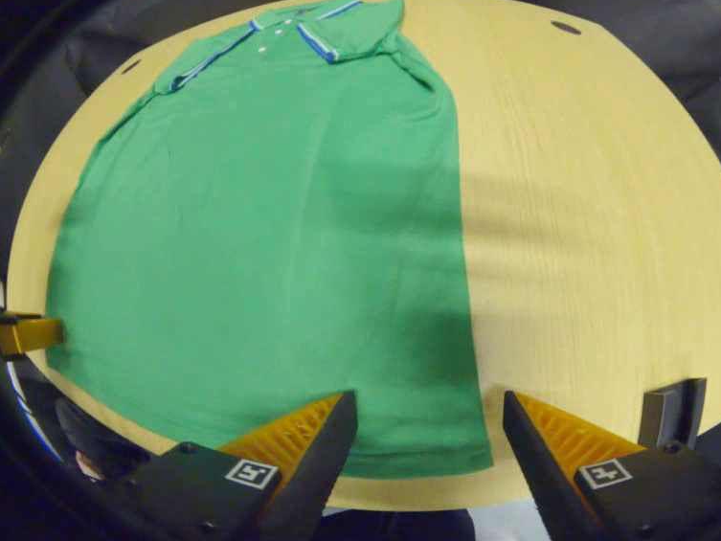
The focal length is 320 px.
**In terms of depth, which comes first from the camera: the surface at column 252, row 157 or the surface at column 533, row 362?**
The surface at column 533, row 362.

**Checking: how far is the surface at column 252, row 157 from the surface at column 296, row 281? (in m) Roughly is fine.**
0.11 meters.

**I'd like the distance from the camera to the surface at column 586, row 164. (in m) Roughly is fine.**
0.17 meters.

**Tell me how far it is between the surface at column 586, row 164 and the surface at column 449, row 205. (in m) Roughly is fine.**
0.12 meters.

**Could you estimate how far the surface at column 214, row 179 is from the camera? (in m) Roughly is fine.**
0.20 meters.

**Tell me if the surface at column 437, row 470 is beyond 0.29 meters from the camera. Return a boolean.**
False

